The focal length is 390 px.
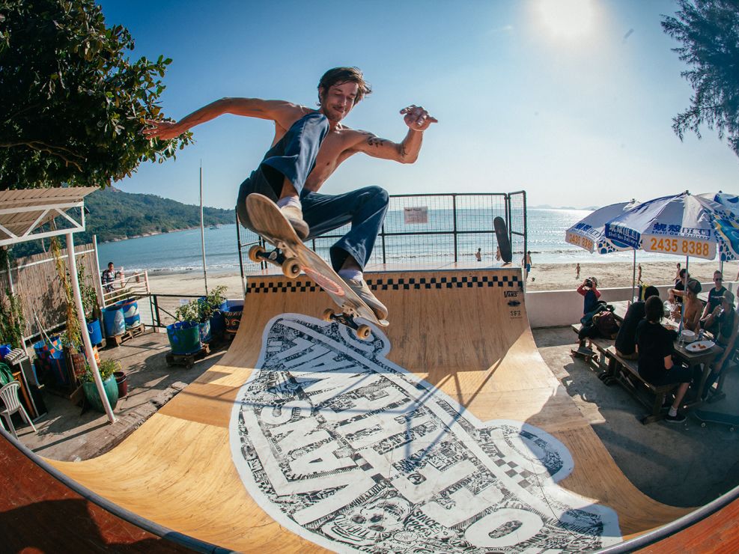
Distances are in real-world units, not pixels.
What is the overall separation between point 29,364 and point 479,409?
7.97m

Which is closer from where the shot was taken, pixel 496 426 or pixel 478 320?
pixel 496 426

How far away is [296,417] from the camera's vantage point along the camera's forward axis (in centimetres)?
495

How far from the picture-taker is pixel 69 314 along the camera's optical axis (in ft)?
22.4

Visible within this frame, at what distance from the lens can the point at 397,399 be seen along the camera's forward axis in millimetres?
5293

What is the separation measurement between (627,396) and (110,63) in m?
9.46

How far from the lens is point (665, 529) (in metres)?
1.85

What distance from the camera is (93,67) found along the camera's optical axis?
5.54 m

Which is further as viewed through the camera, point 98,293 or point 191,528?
point 98,293

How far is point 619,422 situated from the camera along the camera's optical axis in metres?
5.46

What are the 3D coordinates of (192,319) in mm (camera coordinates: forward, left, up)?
(8734, 3990, -954)

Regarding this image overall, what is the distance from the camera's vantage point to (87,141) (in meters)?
5.87

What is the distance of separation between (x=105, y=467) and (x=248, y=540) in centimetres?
211

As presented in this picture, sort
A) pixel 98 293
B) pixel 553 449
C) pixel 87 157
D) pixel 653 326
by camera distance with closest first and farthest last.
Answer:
pixel 553 449
pixel 653 326
pixel 87 157
pixel 98 293

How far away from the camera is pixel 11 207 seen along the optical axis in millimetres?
4931

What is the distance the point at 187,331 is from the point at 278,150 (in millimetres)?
6810

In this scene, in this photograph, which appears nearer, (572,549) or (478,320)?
(572,549)

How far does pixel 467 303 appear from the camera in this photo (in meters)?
7.65

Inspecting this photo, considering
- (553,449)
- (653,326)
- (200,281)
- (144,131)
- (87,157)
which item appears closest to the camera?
(144,131)

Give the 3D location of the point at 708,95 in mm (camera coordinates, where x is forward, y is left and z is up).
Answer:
(12583, -11190, 5984)

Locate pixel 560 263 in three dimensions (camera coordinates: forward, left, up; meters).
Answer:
(31.73, -15.82, 1.08)

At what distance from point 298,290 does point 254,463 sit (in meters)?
4.36

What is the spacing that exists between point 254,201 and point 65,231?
522 cm
